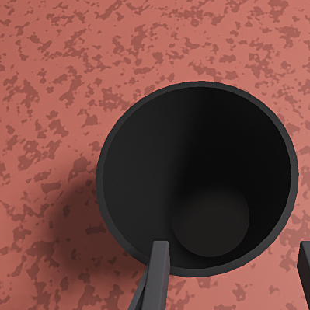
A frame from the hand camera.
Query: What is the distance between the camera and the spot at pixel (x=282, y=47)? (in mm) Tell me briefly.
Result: Around 287 mm.
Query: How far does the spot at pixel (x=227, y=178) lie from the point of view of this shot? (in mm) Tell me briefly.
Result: That's 250 mm.
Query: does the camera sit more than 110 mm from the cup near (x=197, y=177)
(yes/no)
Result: Yes
